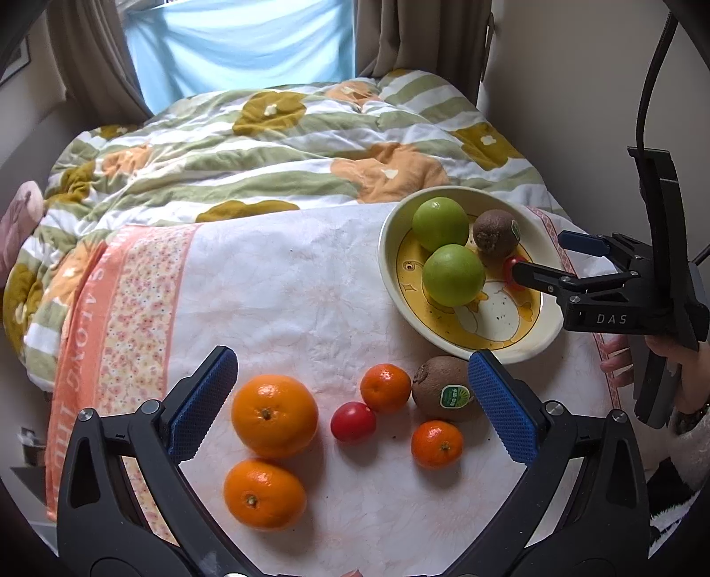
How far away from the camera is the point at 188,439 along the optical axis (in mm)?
63

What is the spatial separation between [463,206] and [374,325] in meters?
0.173

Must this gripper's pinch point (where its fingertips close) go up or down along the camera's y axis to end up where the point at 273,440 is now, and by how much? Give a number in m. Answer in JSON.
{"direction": "down", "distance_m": 0.071}

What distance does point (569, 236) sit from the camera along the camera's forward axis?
0.206 m

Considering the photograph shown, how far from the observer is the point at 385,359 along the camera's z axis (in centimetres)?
21.4

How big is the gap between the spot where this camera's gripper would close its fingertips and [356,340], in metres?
0.096

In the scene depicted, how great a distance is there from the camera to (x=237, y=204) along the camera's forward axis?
22.34 inches

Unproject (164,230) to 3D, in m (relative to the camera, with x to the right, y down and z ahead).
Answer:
(-0.264, -0.058, 0.313)

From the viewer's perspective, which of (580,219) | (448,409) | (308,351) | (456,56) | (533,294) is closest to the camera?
(448,409)

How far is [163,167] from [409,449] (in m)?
0.888

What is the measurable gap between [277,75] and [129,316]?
133.2 centimetres

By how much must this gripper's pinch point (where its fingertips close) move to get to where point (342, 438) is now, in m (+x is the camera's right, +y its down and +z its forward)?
(-0.007, 0.082, 0.035)

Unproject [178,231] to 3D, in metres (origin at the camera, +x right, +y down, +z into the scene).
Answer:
(-0.227, -0.051, 0.300)

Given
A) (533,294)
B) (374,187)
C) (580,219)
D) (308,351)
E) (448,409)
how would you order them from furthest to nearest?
1. (580,219)
2. (374,187)
3. (533,294)
4. (308,351)
5. (448,409)

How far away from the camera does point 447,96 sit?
2.593 ft

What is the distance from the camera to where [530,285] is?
0.546 feet

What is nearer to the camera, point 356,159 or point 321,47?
point 356,159

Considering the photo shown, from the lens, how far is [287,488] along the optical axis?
12.9 cm

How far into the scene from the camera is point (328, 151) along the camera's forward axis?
66.8 cm

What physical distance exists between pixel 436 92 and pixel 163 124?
1.124 m

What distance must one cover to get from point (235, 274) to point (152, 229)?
0.657ft

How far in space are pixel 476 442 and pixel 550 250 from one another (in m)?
0.209

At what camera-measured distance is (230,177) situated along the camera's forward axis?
632 mm

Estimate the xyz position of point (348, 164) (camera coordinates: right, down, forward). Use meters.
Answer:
(-0.013, -0.268, 0.644)

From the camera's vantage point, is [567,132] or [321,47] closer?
[567,132]

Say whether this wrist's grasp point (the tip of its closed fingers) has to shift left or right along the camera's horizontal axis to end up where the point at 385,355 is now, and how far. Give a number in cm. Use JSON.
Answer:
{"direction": "right", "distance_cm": 2.7}

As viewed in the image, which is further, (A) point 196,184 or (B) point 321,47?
(B) point 321,47
